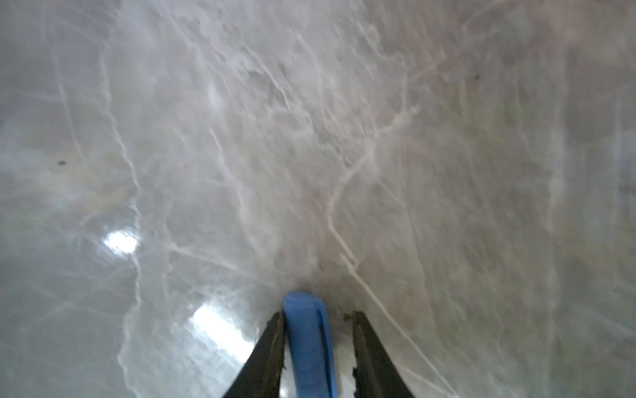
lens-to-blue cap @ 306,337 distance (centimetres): 9.1
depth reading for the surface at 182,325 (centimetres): 9.5
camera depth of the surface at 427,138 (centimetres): 9.5
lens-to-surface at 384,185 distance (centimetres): 9.5
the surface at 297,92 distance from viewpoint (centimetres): 9.0
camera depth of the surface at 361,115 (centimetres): 9.2
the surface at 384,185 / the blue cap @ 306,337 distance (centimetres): 6.7
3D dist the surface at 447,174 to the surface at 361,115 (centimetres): 4.4
